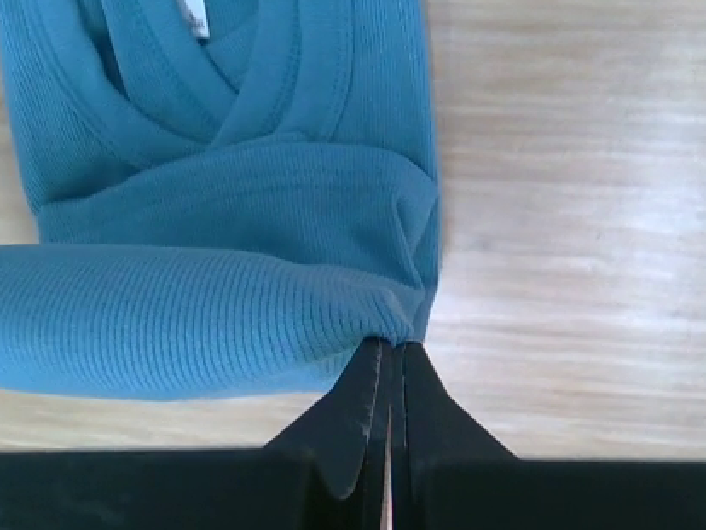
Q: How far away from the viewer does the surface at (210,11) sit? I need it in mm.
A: Looks like 245 mm.
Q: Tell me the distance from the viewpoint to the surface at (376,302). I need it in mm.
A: 147 mm, roughly.
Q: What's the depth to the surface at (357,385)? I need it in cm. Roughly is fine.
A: I'd say 11 cm.
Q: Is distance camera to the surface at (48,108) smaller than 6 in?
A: no
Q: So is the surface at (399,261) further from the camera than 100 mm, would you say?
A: yes
